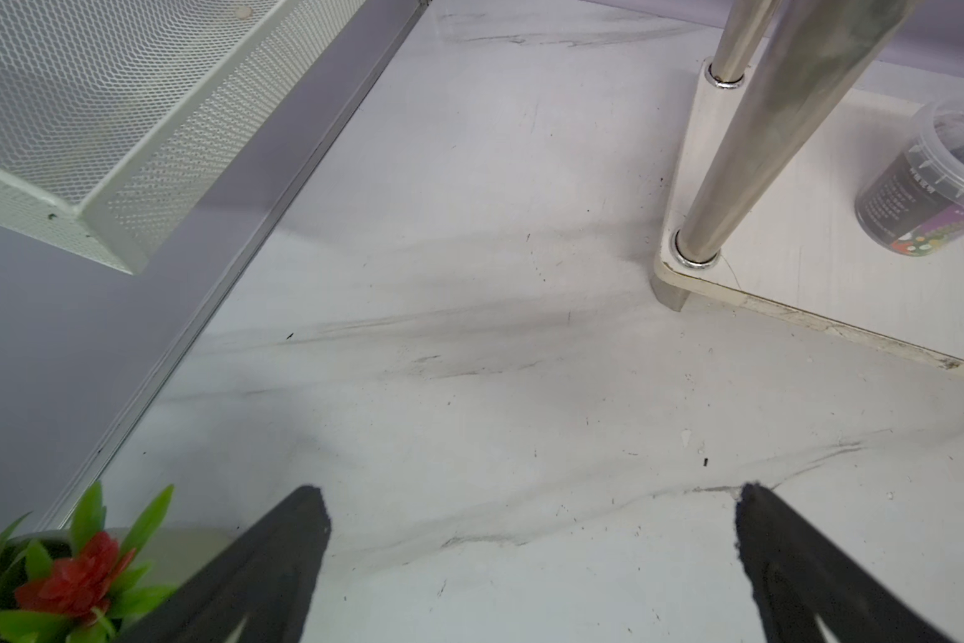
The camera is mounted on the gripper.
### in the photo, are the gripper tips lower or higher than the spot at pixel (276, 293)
Lower.

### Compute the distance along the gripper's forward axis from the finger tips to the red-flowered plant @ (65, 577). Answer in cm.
2.3cm.

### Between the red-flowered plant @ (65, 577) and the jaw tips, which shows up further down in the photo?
The red-flowered plant @ (65, 577).

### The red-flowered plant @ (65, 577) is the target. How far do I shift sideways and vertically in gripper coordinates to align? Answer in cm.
Left: 16.4cm; down: 6.7cm.

